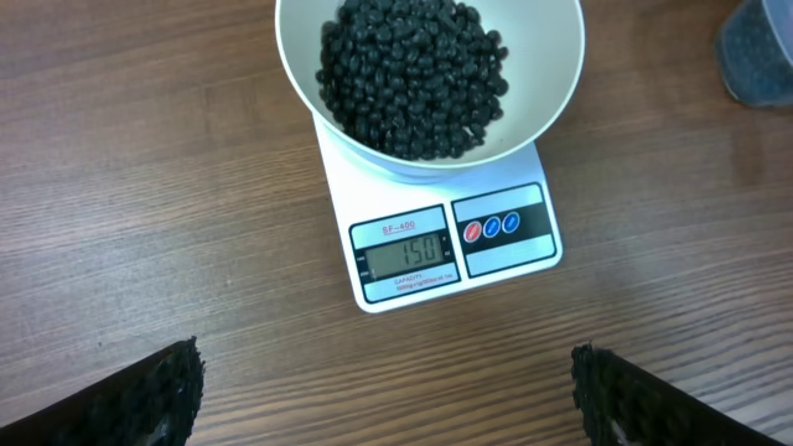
How far left/right must the TCP travel to sit in line with the scale located at (455, 234)? Answer: 4.0cm right
Quick one: in the hand's frame, is the white bowl located at (538, 24) up or down from the tool line, and how far? Answer: 7.5cm up
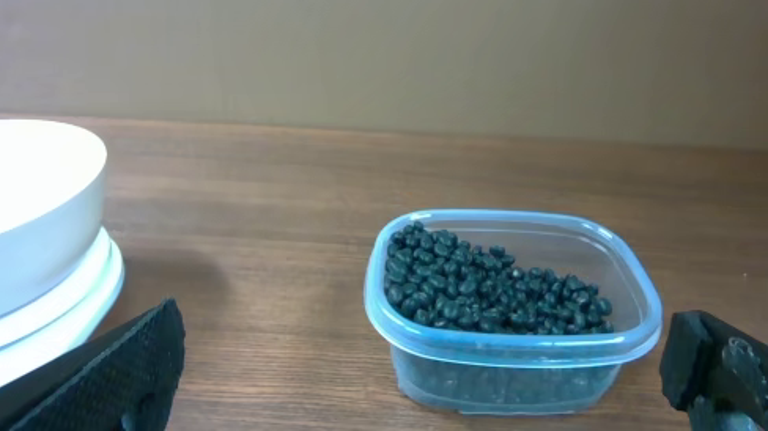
How far left/right must the TCP travel to sit in line with the white bowl located at (19, 169)? Answer: 29.4cm left
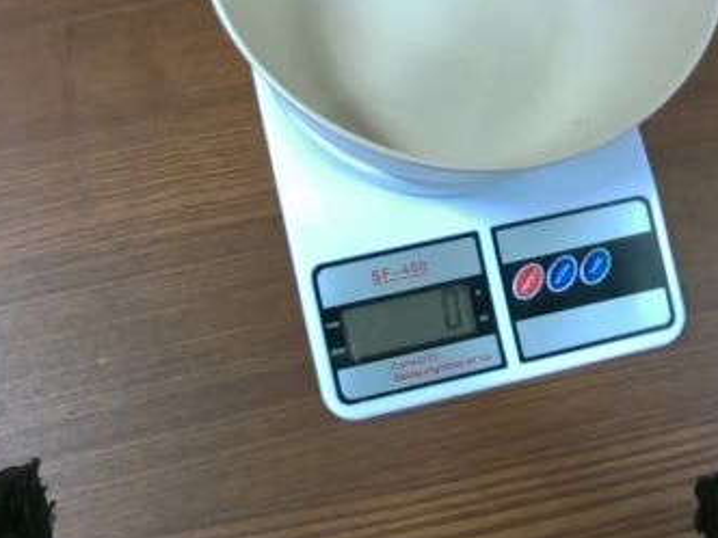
How far left/right must the TCP travel to sit in line with the scale located at (483, 290)? Answer: 3.7cm right
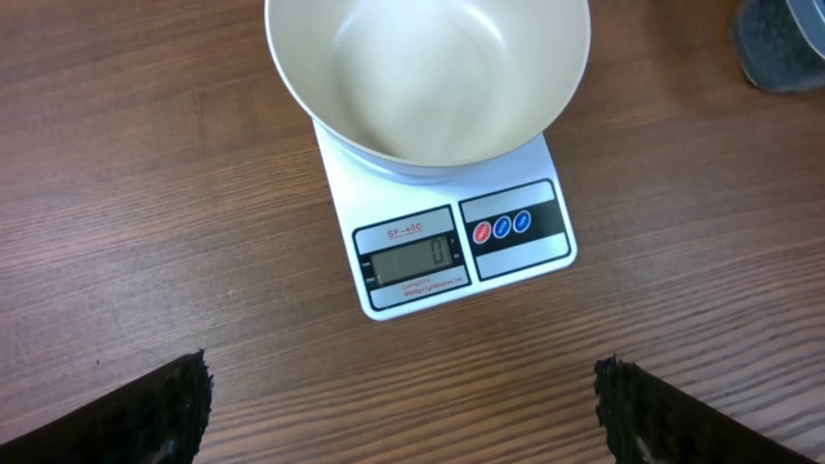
How far left/right must the TCP travel to sit in line with the scale located at (447, 239)? Answer: 2.3cm right
